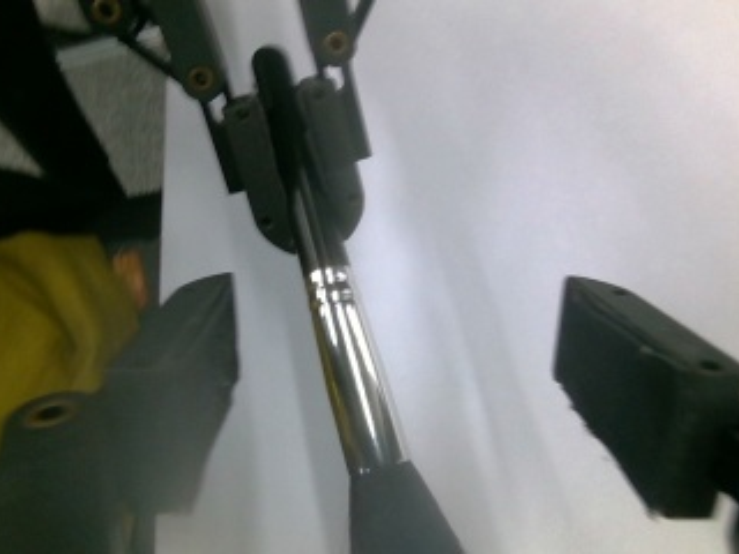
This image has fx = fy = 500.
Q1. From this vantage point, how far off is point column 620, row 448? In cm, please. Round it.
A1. Approximately 8cm.

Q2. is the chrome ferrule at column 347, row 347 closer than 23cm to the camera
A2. Yes.

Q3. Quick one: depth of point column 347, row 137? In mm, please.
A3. Approximately 124mm.

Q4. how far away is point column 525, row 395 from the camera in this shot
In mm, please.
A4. Approximately 176mm.

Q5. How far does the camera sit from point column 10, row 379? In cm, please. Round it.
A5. Approximately 25cm.

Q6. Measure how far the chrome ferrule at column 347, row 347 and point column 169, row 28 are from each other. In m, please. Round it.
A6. Approximately 0.08m.

